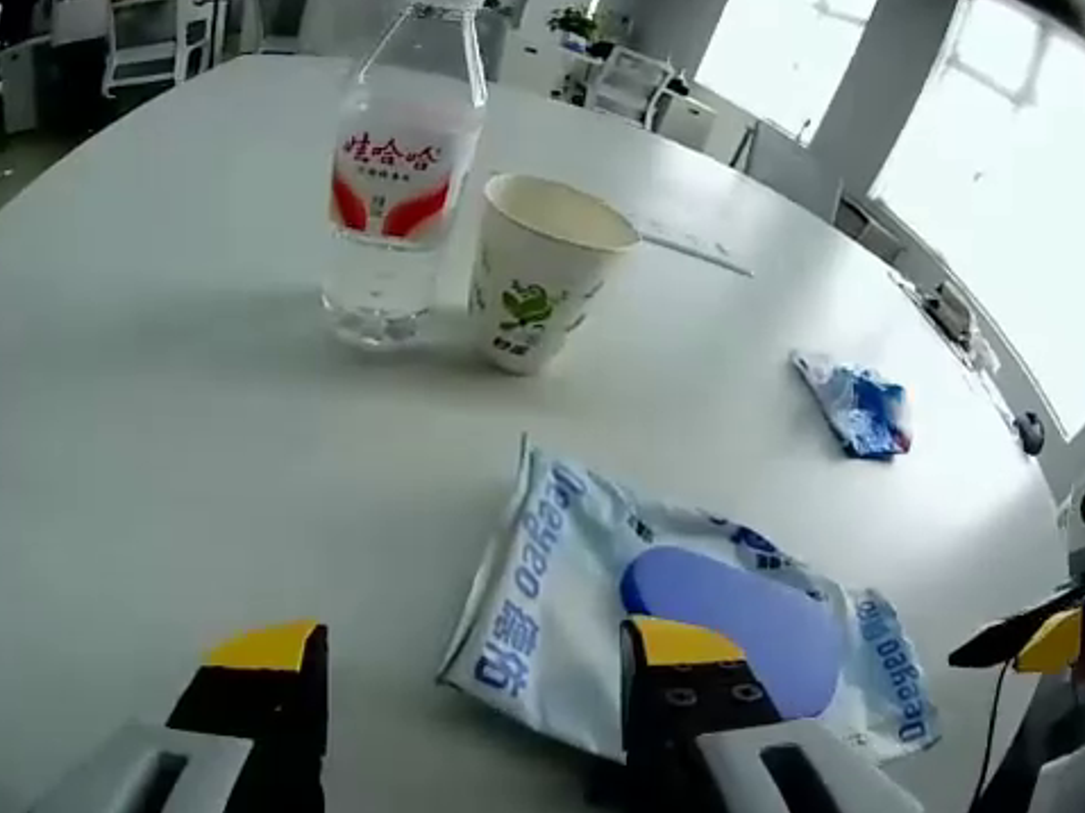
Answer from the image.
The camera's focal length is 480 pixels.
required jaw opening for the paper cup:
5.7 centimeters
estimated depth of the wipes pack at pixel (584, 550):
15.9 centimeters
